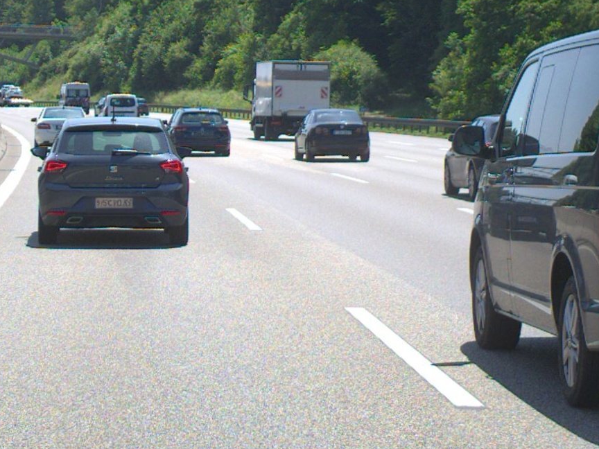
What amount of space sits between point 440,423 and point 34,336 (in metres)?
4.95

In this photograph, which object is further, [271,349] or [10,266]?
[10,266]

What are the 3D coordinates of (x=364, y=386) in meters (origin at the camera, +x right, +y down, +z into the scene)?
(0.36, 0.91, 13.42)

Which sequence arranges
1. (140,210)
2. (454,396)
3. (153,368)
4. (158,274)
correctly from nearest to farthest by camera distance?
(454,396)
(153,368)
(158,274)
(140,210)

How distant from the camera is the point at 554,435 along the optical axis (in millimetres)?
11385

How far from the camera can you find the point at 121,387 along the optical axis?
43.3 ft

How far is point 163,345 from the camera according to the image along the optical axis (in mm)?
15525

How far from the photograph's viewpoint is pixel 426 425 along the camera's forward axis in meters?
11.8

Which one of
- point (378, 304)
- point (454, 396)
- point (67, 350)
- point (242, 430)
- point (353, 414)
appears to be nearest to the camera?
point (242, 430)

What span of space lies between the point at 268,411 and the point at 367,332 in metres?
4.38

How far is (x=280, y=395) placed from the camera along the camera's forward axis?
1287 cm

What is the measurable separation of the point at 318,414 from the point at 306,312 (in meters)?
6.15

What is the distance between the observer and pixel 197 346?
15.6 meters

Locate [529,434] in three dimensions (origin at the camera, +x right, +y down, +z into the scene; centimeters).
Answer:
(110, 100, 1148)

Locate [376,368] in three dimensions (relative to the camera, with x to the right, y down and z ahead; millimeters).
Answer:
(459, 856, 14304)

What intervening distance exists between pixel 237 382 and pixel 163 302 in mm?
5653

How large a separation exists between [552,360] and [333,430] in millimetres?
2537

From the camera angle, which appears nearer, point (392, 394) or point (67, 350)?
point (392, 394)

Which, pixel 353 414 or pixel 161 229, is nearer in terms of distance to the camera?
pixel 353 414

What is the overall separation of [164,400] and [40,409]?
708 mm

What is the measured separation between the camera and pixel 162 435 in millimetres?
11287

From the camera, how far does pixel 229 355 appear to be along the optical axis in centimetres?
1499

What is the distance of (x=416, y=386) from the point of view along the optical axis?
13.4 meters
